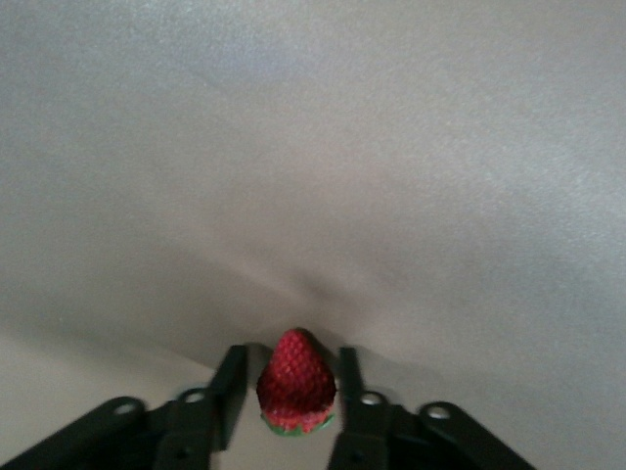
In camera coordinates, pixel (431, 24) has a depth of 12.0 centimetres.
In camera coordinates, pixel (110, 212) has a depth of 14.4 centimetres.
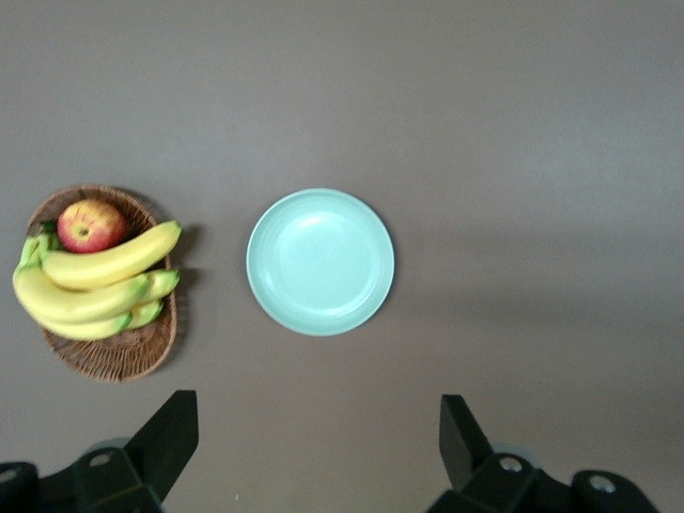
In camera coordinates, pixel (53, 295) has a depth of 50.4 centimetres.
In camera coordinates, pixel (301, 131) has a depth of 55.2 centimetres.
